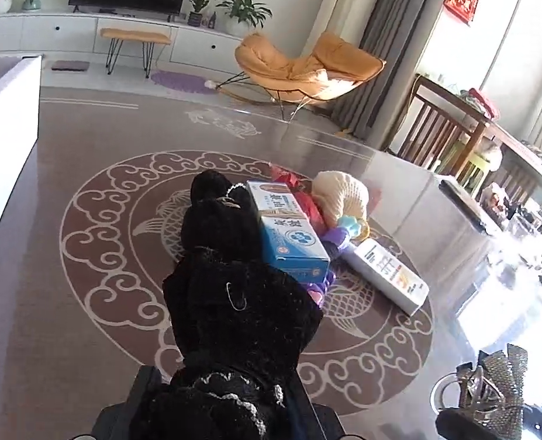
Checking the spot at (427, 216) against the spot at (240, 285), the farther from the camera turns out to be the spot at (427, 216).
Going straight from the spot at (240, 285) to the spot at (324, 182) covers 0.308 meters.
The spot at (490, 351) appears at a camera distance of 0.332 meters.
